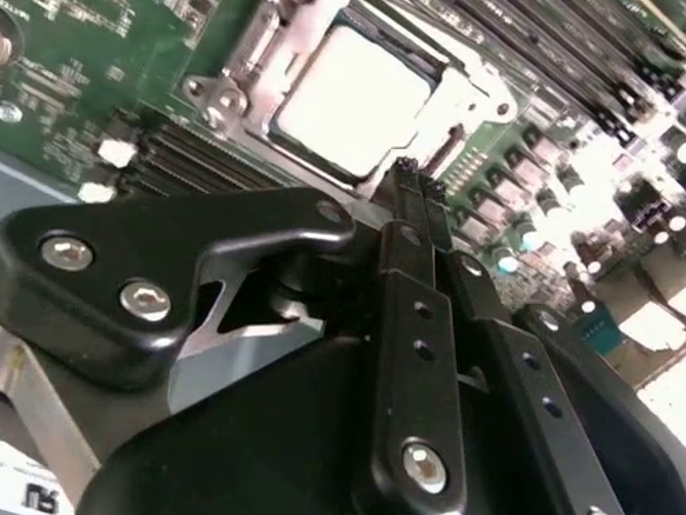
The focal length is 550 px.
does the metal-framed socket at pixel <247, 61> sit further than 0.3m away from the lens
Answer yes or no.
No
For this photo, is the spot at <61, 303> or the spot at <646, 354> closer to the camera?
Pretty sure it's the spot at <61, 303>.
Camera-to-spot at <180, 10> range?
About 0.18m from the camera.
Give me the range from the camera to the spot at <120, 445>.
0.07m or so.
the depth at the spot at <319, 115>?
Depth: 0.19m.
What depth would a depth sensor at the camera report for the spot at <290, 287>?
Its depth is about 0.11m.
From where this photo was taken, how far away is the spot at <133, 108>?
Approximately 0.20m.
